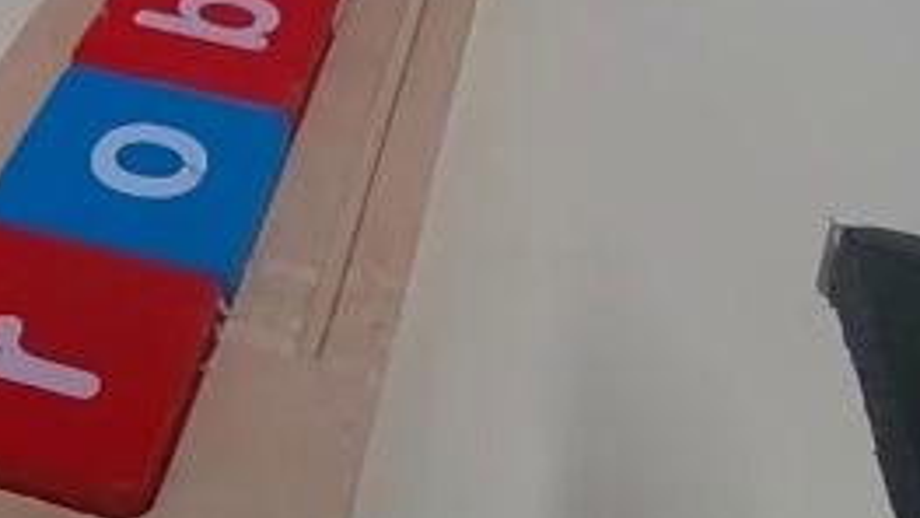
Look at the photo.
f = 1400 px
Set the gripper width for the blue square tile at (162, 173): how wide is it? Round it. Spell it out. Three centimetres
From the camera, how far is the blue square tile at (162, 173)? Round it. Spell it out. Seventeen centimetres
